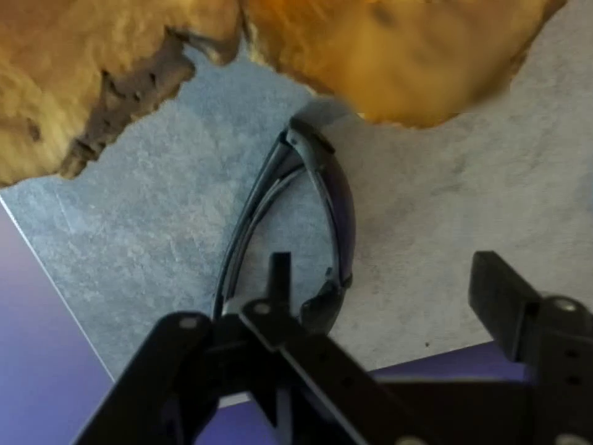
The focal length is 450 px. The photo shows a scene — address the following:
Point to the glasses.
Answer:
(343, 211)

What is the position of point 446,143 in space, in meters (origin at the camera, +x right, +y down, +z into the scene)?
(0.066, -0.035, 0.199)

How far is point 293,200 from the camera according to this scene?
0.201 m

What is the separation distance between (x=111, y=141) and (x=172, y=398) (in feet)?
0.229

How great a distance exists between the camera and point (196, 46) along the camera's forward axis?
11.4 centimetres

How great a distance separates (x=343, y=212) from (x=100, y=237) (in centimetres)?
10.4

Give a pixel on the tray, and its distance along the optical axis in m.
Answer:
[23,118], 0.119 m

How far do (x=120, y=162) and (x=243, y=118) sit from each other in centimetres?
5.1

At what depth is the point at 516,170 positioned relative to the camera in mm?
213

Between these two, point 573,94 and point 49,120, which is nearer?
point 49,120

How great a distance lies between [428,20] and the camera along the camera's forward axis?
128 mm

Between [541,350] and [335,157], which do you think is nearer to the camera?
[541,350]

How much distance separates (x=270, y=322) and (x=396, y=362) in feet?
0.616

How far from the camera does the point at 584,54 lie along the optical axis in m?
0.186

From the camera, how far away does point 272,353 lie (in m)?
0.101

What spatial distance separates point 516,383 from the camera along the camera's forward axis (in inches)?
3.75

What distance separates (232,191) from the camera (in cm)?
19.4

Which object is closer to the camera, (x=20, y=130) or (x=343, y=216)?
(x=20, y=130)

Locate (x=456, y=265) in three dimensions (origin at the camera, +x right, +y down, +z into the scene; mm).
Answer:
(85, 23, 241)
